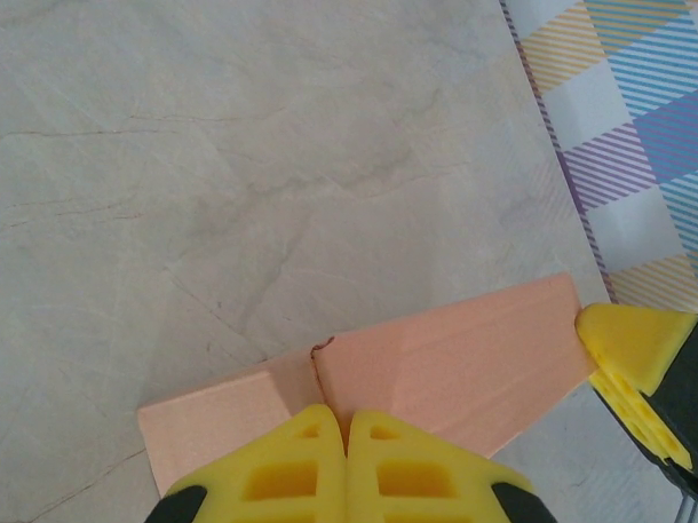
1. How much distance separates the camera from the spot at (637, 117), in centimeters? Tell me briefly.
About 56.0 centimetres.
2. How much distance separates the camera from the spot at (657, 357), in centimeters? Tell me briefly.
About 16.1 centimetres.
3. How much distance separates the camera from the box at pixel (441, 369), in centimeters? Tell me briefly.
About 12.4 centimetres.
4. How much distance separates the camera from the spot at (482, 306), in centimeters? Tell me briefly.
About 15.1 centimetres.
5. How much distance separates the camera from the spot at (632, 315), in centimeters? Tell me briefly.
About 17.5 centimetres.
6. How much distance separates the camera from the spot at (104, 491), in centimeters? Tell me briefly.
About 14.3 centimetres.
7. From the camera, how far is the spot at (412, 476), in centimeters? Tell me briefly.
Estimated at 7.1 centimetres.
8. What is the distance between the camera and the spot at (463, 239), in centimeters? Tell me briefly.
34.4 centimetres from the camera.
